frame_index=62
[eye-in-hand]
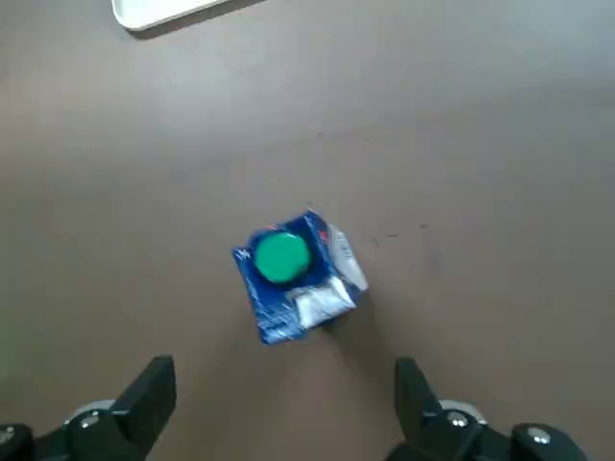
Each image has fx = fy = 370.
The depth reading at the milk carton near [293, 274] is 24.2 cm.
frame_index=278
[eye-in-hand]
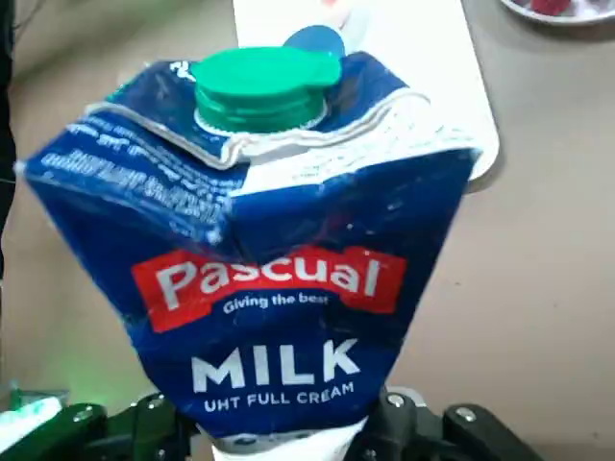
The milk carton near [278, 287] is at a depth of 7.6 cm.
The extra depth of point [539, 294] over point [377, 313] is 24.2 cm.
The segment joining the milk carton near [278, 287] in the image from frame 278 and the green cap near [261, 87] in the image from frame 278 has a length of 4.1 cm.
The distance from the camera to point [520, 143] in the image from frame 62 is 41.5 cm.
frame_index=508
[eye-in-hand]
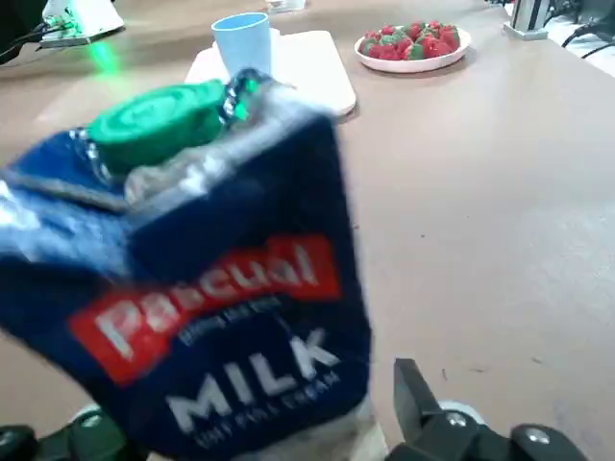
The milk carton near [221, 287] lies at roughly 7.6 cm from the camera.
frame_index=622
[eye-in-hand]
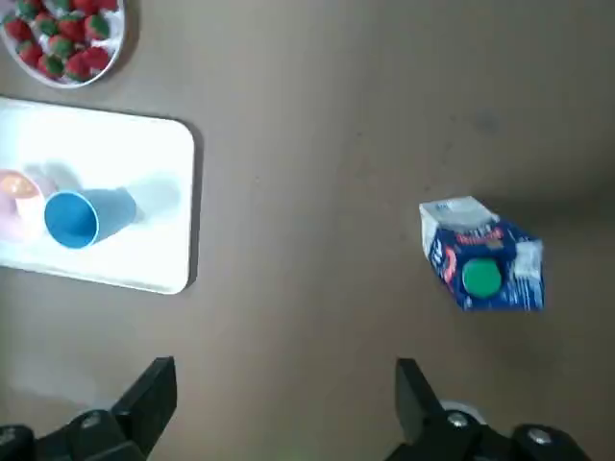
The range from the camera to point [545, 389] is 55.2 cm.
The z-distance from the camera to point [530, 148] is 48.2 cm.
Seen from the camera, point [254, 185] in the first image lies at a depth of 45.2 cm.
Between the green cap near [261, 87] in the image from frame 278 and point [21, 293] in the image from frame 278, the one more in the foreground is the green cap near [261, 87] in the image from frame 278.
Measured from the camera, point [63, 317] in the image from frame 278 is 60.1 cm away.
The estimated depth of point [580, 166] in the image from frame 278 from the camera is 32.2 cm.
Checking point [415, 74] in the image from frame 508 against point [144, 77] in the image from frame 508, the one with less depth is point [415, 74] in the image from frame 508.
